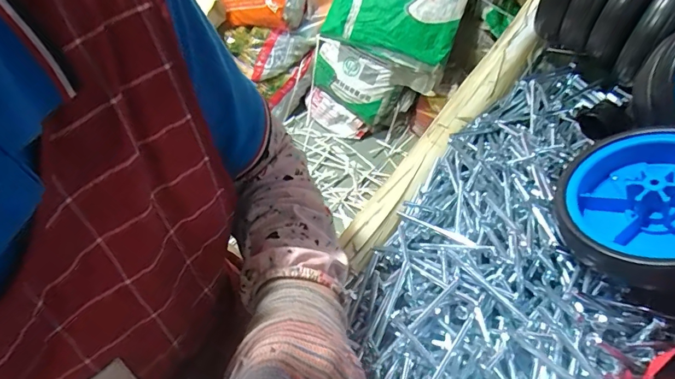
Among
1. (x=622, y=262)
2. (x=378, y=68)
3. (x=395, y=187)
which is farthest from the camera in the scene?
(x=378, y=68)

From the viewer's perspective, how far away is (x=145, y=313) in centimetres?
26.4

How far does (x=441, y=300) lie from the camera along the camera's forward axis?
368 millimetres

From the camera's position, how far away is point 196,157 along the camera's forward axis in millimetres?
270

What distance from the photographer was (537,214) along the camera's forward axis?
38.4cm

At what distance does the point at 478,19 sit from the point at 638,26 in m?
0.803

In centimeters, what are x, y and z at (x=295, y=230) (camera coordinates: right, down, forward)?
(-3.1, 3.0, 32.7)

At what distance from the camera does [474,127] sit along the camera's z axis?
1.640 ft

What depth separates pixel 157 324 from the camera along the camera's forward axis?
0.894ft

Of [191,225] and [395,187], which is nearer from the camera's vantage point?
[191,225]

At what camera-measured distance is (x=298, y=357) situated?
0.204 metres

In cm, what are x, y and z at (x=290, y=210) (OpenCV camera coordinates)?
(-3.7, 1.6, 34.1)

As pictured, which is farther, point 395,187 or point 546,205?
point 395,187

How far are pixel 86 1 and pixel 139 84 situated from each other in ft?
0.144

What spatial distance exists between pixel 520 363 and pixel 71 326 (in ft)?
0.983

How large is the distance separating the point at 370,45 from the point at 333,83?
0.583 ft

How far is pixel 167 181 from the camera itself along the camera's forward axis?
0.852 feet

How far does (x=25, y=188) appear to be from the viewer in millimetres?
173

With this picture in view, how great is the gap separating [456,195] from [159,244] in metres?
0.289

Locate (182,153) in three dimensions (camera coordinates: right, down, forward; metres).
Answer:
(-0.093, -0.022, 0.262)

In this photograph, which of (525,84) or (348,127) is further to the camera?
(348,127)

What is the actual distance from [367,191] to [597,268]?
998 mm

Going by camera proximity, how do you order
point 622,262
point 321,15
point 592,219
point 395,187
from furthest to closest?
point 321,15 > point 395,187 > point 592,219 > point 622,262
